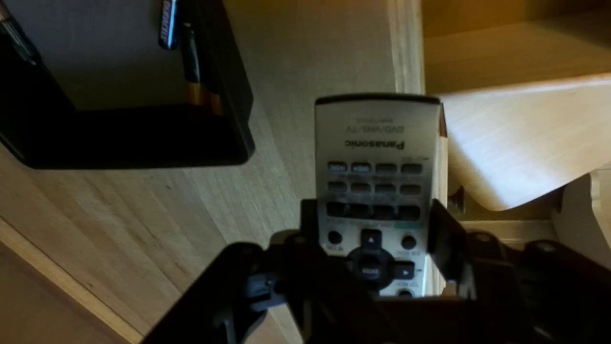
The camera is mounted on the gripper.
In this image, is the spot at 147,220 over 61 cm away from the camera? no
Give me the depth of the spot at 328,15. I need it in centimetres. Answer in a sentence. I'd estimate 18 cm.
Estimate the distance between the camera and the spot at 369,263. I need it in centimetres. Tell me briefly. Estimated at 15 cm.
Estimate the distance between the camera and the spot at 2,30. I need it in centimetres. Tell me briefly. Somewhere near 22 cm.
